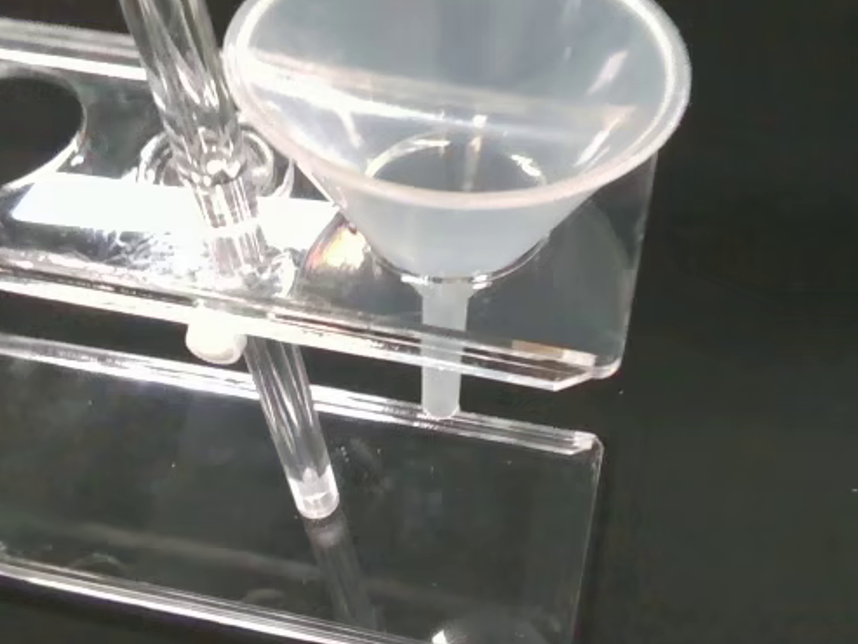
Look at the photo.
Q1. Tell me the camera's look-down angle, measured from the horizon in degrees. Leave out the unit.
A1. 53

